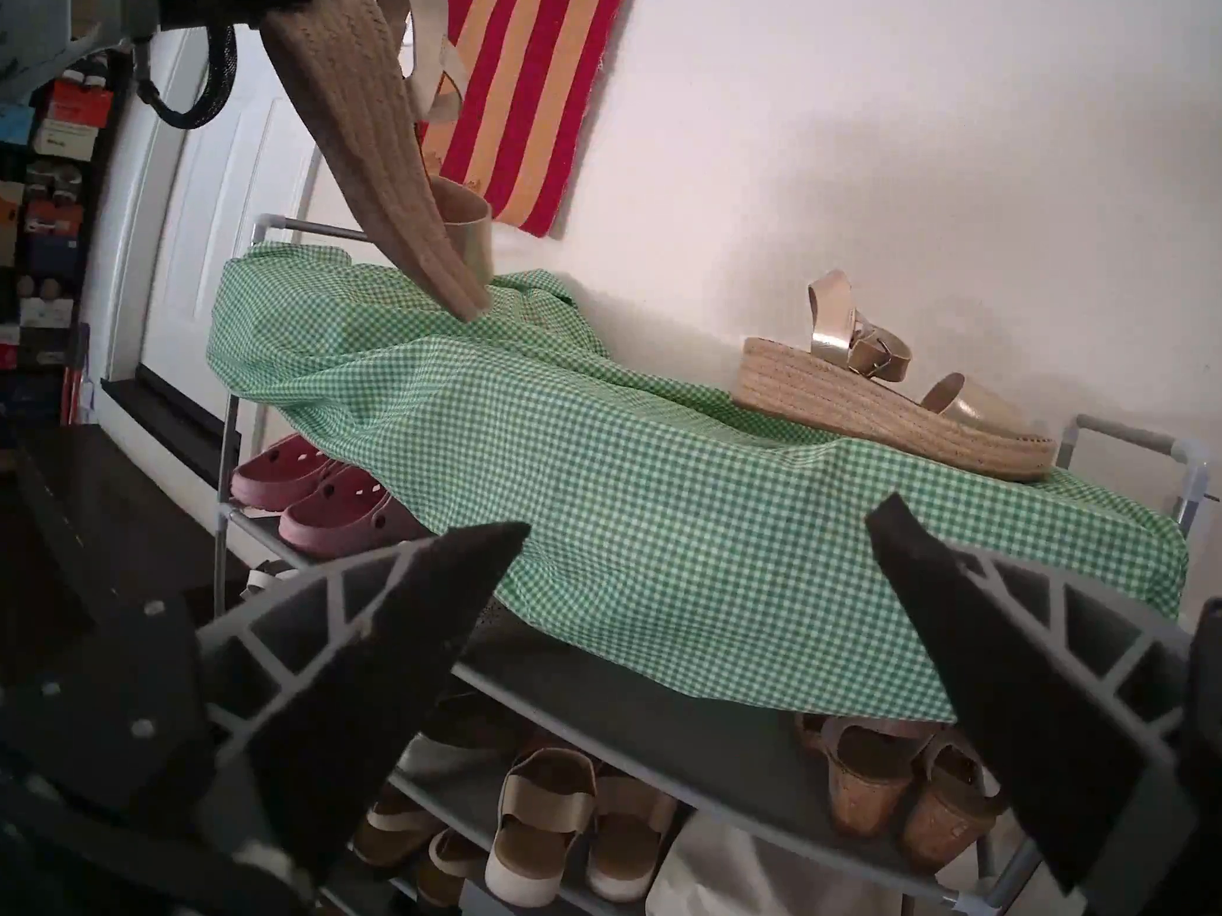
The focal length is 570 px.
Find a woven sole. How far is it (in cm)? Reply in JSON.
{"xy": [782, 381], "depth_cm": 42.7}
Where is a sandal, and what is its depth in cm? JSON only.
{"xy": [547, 798], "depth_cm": 47.5}
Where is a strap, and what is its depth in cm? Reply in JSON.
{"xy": [621, 794], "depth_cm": 52.1}
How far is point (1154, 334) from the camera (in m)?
0.545
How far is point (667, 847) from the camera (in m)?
0.501
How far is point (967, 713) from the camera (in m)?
0.082
